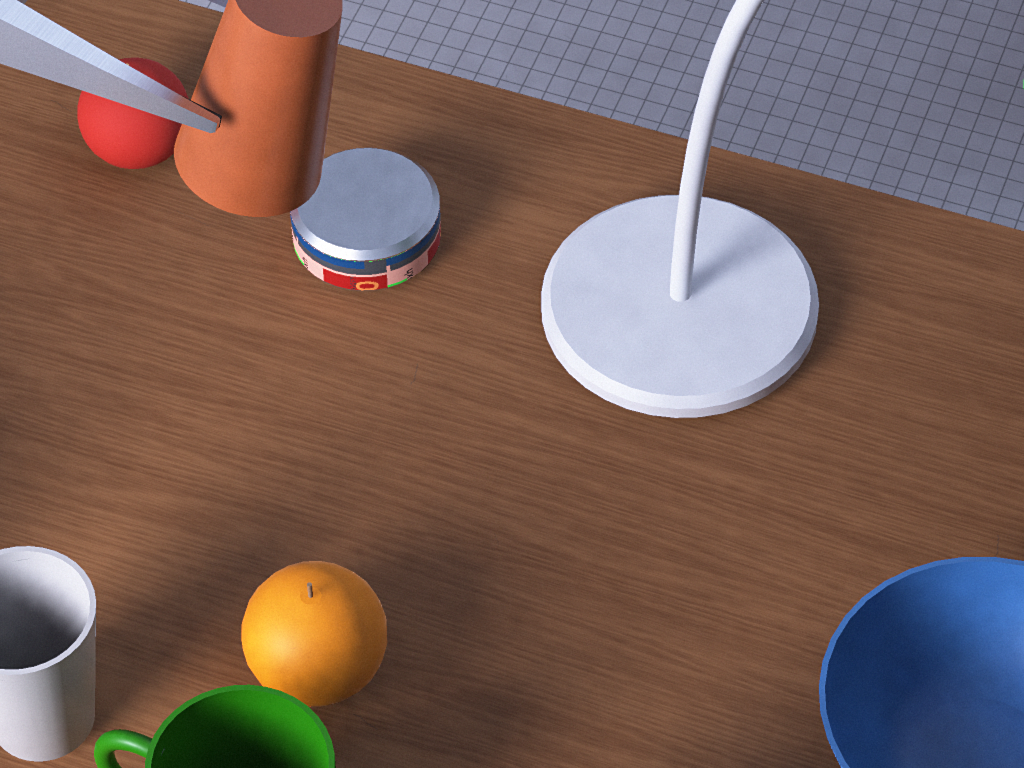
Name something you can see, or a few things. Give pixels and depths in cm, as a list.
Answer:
- cup [264,106]: 148.7 cm

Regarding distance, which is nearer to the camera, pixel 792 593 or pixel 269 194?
pixel 269 194

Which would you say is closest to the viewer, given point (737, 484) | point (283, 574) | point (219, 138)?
point (219, 138)

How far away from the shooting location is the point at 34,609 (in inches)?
63.95

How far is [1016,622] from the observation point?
1.648 m

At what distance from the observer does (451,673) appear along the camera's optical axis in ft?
5.459

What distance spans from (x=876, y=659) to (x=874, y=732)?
1.48 inches

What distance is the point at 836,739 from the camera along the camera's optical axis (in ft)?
5.204

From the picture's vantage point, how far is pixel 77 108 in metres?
1.864

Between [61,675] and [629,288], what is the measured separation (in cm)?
41.7

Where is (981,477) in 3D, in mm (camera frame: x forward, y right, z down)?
(1738, 254, 51)

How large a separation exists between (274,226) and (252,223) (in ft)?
0.043

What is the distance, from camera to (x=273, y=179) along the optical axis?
59.88 inches

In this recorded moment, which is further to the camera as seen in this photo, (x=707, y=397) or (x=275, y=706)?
(x=707, y=397)

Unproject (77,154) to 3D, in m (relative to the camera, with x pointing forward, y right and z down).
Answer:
(1.888, -0.255, -0.135)

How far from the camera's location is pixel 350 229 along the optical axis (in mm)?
1805

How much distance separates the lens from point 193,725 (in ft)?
5.125

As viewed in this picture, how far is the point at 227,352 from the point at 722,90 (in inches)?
13.10
